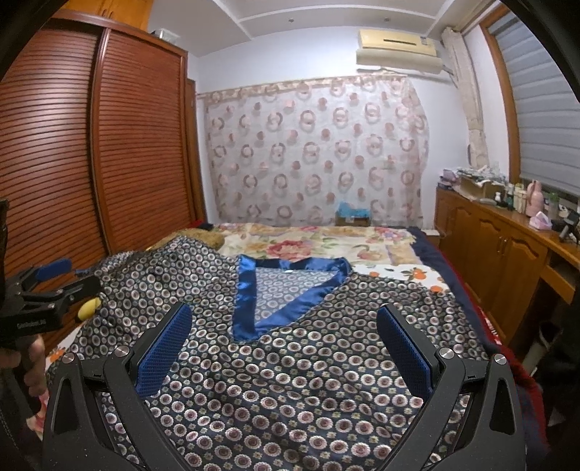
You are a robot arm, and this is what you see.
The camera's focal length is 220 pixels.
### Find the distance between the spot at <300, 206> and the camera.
2220 mm

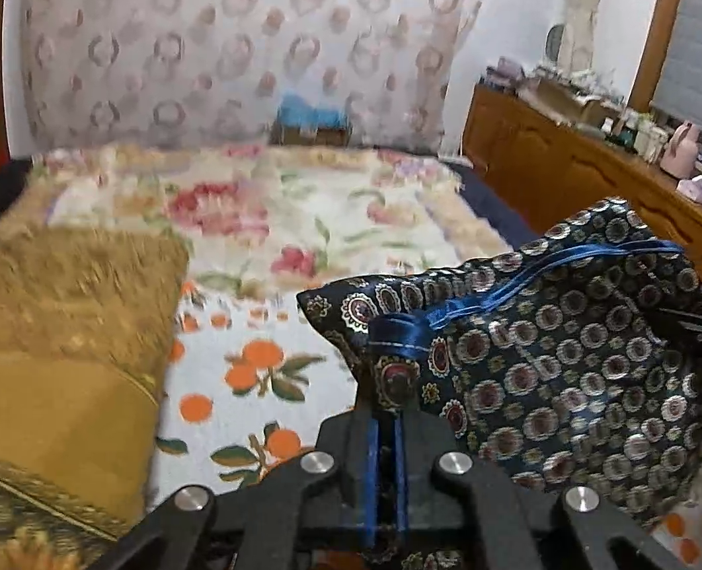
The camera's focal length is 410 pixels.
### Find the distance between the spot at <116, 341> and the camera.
177 mm

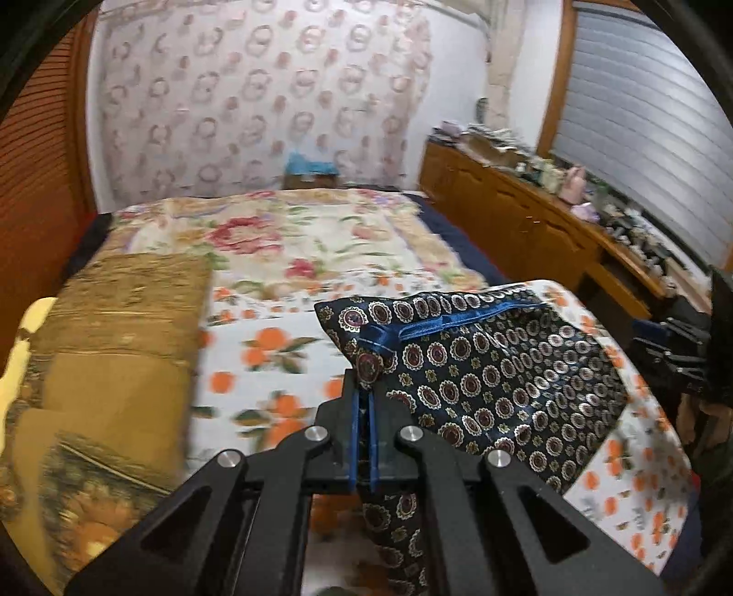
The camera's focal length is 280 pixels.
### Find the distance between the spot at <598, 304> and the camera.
1169 mm

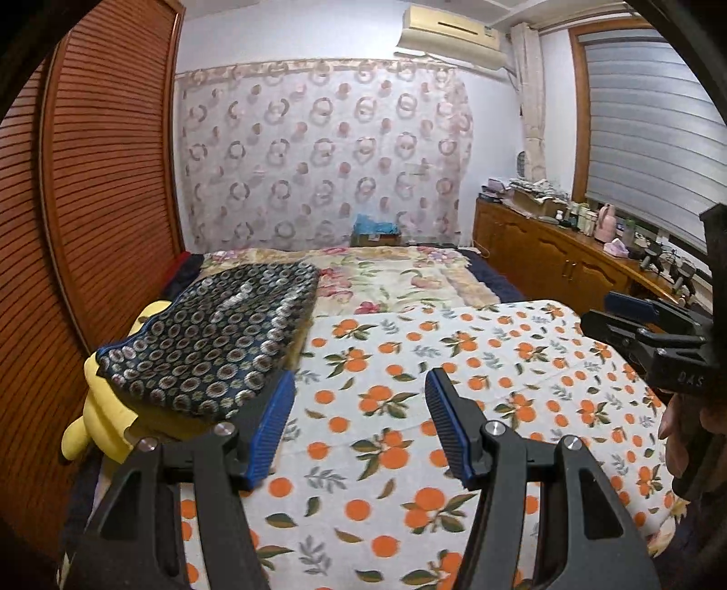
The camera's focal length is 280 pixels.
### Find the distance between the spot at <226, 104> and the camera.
1469 mm

